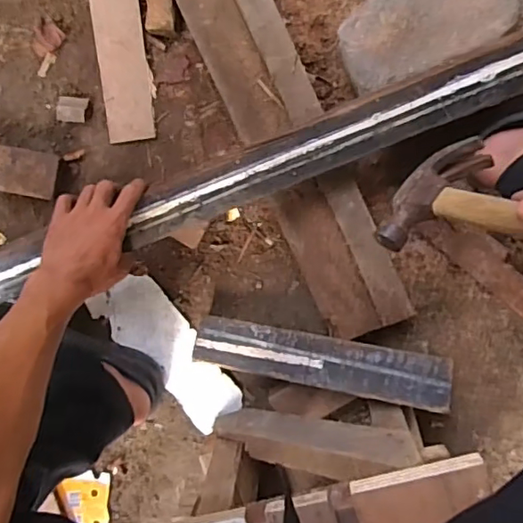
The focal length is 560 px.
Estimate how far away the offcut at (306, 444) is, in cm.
62.5
